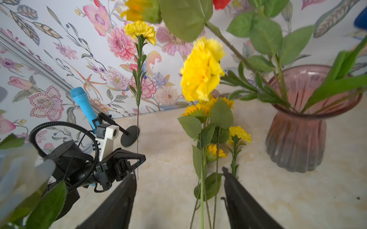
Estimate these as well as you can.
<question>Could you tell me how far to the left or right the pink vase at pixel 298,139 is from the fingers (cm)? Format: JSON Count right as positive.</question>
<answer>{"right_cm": 21.8}</answer>
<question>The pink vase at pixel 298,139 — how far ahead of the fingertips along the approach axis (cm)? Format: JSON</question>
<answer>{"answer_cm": 12.9}</answer>
